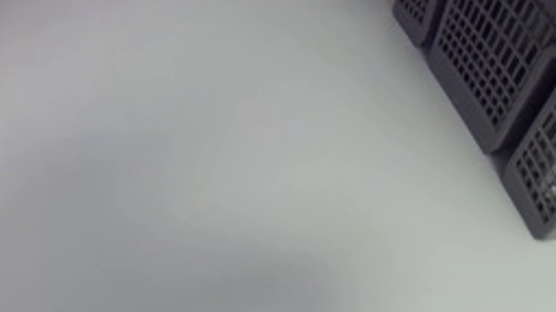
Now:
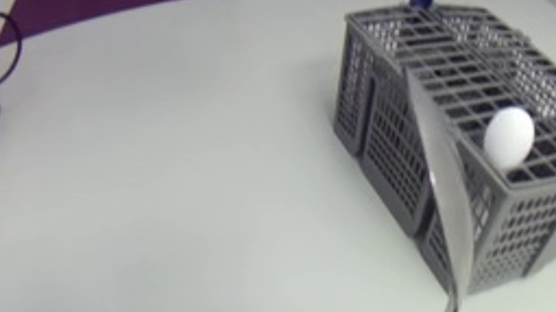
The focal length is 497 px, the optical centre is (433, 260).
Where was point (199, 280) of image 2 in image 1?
[206, 193]
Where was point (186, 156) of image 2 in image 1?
[203, 33]
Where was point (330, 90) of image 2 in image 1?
out of view
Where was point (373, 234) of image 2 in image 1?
[441, 146]
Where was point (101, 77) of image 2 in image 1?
out of view
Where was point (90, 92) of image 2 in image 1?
out of view
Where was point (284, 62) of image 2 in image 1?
out of view
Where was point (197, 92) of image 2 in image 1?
out of view
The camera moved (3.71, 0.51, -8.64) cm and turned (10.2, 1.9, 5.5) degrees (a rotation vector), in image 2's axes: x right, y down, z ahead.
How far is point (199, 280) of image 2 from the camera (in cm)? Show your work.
Same point in image 1: (206, 193)
Lens distortion: too large to triangulate
Estimated depth: about 32.3 cm
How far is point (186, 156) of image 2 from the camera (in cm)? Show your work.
Same point in image 1: (203, 33)
Lens distortion: too large to triangulate
Estimated depth: about 38.9 cm
